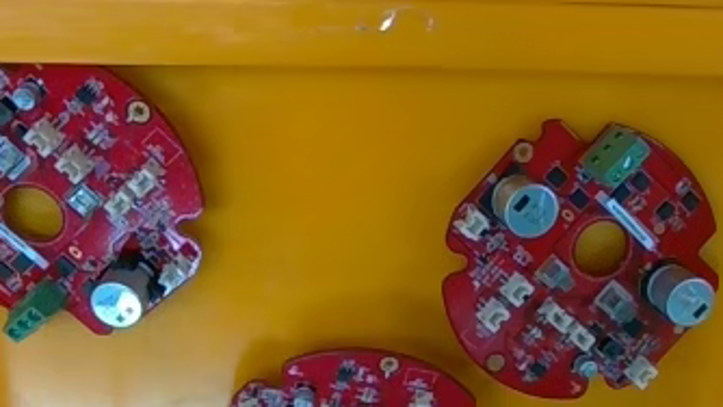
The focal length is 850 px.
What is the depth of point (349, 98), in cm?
25.4
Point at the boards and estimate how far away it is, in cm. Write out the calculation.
Pixel: (583, 254)
Opposite edges: (486, 367), (678, 158)
Size in the image = √((678 - 486)² + (367 - 158)²) = 284 px
Real size ≈ 9.0 cm
Distance = focal length × real size / size in the image = 850 × 9.0 / 284 = 26.9 cm
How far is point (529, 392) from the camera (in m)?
0.28
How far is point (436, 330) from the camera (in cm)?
28.7
